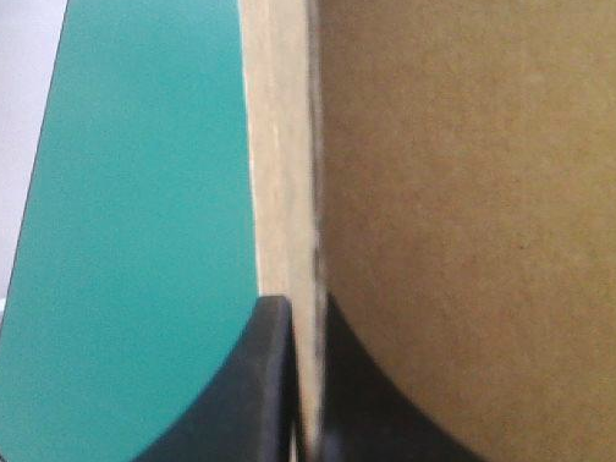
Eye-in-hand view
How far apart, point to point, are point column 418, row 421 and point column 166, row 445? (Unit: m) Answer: About 0.030 metres apart.
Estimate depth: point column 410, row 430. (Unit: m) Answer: Point column 410, row 430 sits about 0.074 metres away.
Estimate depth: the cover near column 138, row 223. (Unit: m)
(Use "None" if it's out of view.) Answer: Roughly 0.441 metres from the viewpoint.
